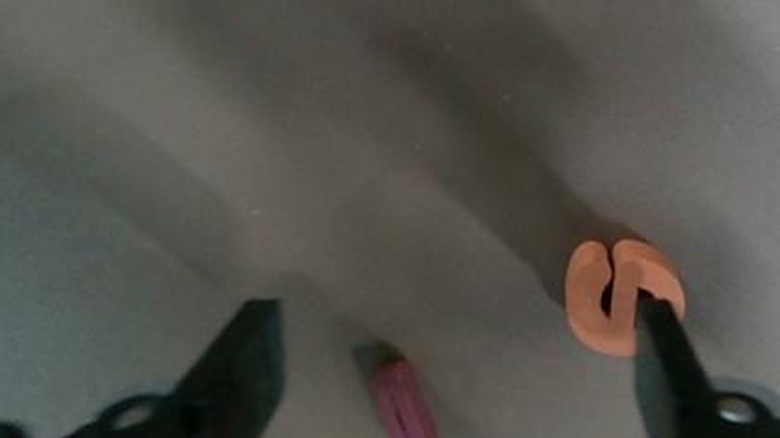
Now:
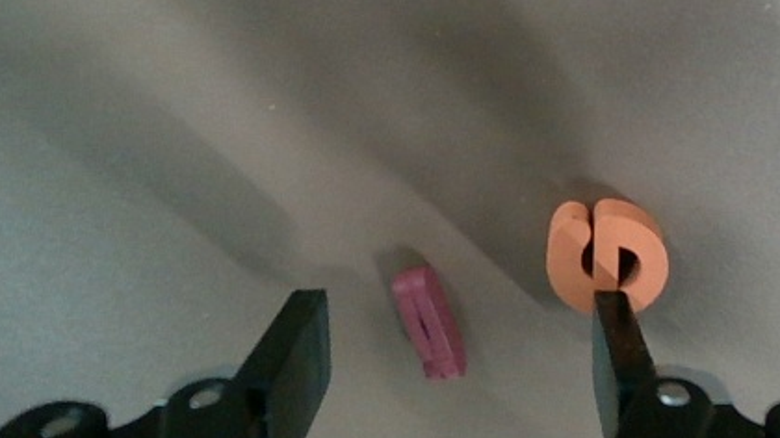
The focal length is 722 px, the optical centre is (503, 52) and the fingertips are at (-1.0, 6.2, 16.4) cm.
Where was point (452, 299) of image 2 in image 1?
[428, 393]
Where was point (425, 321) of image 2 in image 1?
[401, 413]
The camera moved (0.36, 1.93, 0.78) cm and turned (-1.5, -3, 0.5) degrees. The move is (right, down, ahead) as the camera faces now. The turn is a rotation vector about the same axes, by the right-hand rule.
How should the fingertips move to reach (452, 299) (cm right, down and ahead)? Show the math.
In image 1: (428, 393)
Lens distortion: small
With the camera's turn undone = (428, 393) rotated by (1.5, 3, -0.5) degrees = (470, 369)
Disparity in y = 369 - 299 = 70 px
Pixels from centre = 369 - 52 = 317 px
Depth = (focal length * move down - pixels from centre * move ahead) / disparity = (722 * 1.93 - 317 * 0.78) / 70 = (1393.46 - 247.26) / 70 = 1146.2 / 70 = 16.4 cm
Right of the camera = (x - centre x) * depth / focal length = (452 - 503) * 16.4 / 722 = -1.2 cm
Down from the camera = (y - centre y) * depth / focal length = (299 - 52) * 16.4 / 722 = 5.6 cm
From the fingertips = (right, down, depth) - fingertips = (-1.2, 5.6, 16.4) - (-1.0, 6.2, 16.4) = (-0.2, -0.6, 0.0) cm
If I closed now, would that point be between the fingertips? yes
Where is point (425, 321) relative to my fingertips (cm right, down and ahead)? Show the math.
In image 1: (401, 413)
Lens distortion: small
With the camera's turn undone = (401, 413) rotated by (1.5, 3, -0.5) degrees = (443, 388)
Disparity in y = 388 - 321 = 67 px
Pixels from centre = 388 - 52 = 336 px
Depth = (focal length * move down - pixels from centre * move ahead) / disparity = (722 * 1.93 - 336 * 0.78) / 67 = (1393.46 - 262.08) / 67 = 1131.38 / 67 = 16.9 cm
Right of the camera = (x - centre x) * depth / focal length = (425 - 503) * 16.9 / 722 = -1.8 cm
Down from the camera = (y - centre y) * depth / focal length = (321 - 52) * 16.9 / 722 = 6.3 cm
From the fingertips = (right, down, depth) - fingertips = (-1.8, 6.3, 16.9) - (-1.0, 6.2, 16.4) = (-0.8, 0.1, 0.5) cm
If I closed now, would that point be between the fingertips? yes
